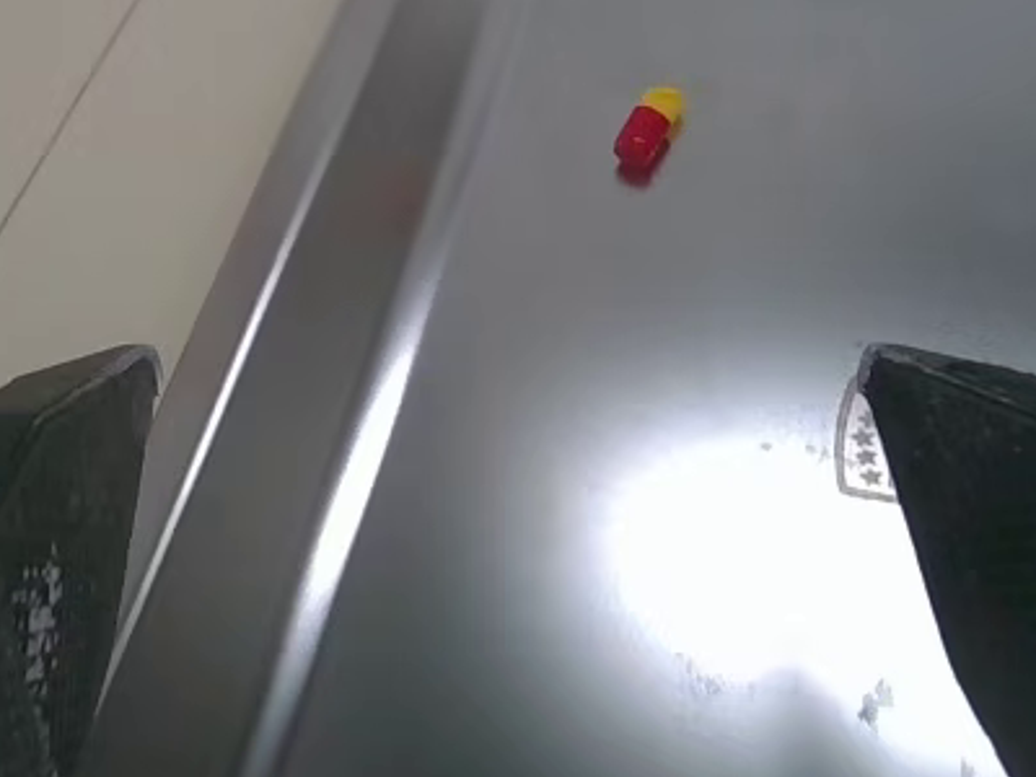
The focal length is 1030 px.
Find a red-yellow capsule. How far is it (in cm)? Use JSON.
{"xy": [656, 123], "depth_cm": 19.5}
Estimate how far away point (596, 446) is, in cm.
16.6
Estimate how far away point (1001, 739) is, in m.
0.08
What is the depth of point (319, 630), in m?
0.16
